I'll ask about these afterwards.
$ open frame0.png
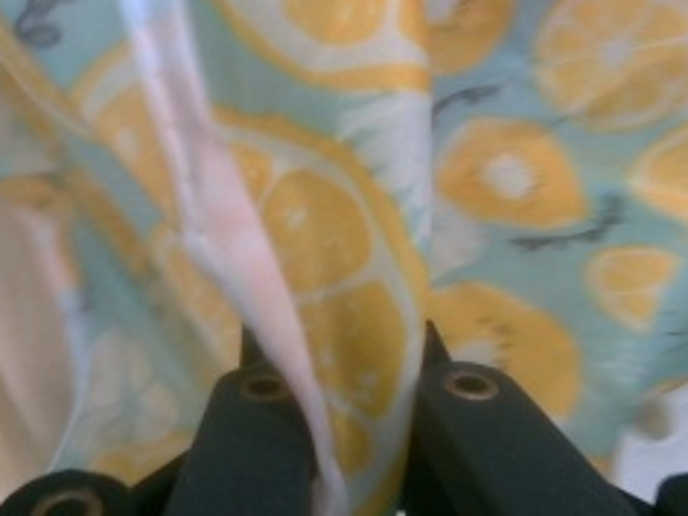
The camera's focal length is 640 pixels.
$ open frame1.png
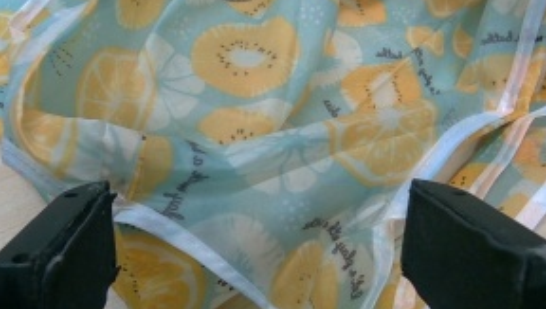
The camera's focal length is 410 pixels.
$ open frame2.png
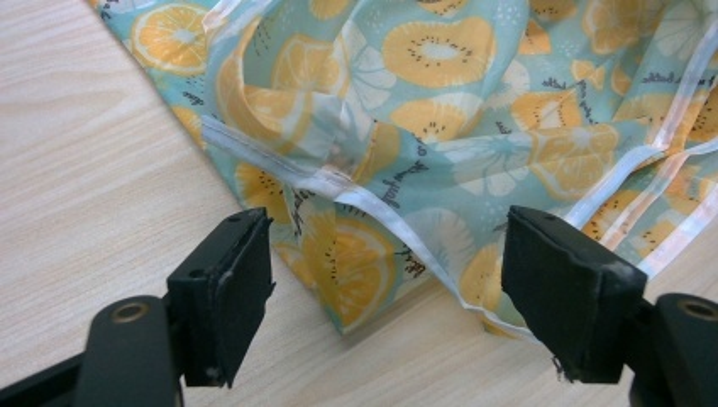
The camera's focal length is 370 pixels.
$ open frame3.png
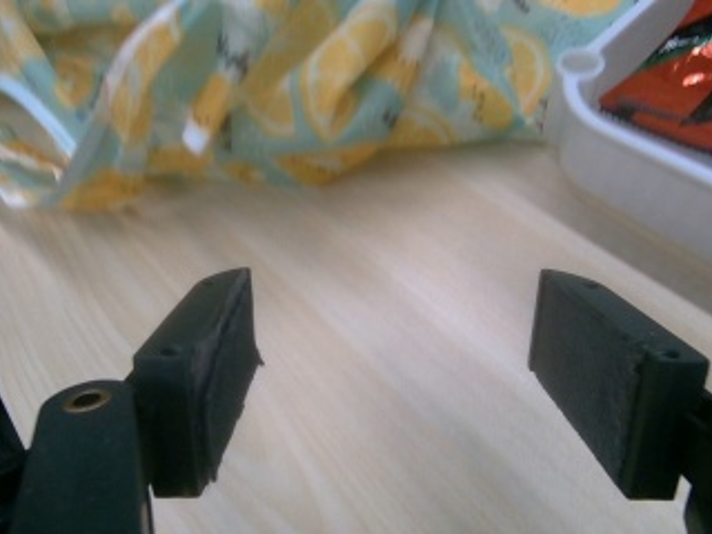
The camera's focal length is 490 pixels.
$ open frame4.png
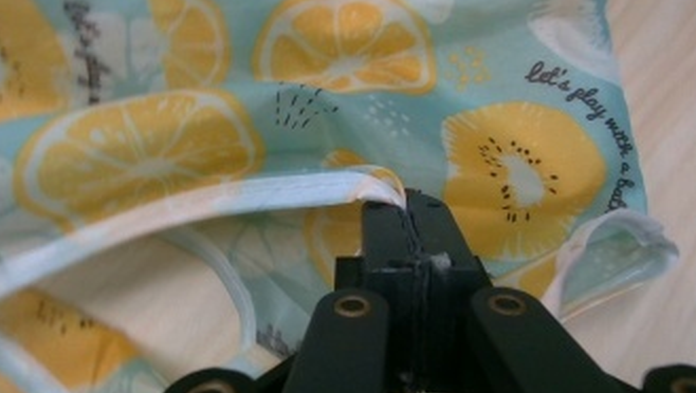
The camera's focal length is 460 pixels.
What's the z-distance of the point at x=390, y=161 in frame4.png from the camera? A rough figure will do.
~13 cm.

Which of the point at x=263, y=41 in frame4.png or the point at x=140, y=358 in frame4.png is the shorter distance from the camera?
The point at x=140, y=358 in frame4.png.

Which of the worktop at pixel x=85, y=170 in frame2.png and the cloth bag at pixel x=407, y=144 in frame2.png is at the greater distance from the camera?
The worktop.

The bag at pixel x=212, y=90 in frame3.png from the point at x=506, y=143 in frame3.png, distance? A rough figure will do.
~12 cm.

